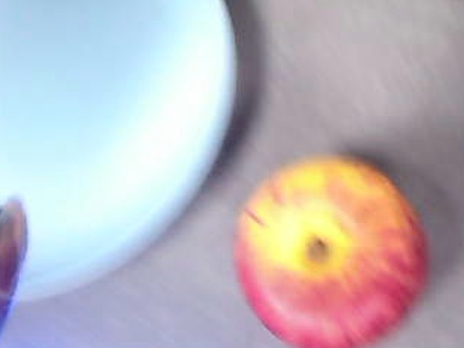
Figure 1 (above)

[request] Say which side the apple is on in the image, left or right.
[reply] right
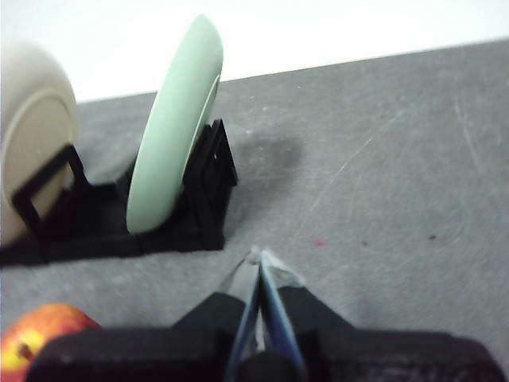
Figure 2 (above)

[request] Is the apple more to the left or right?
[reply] left
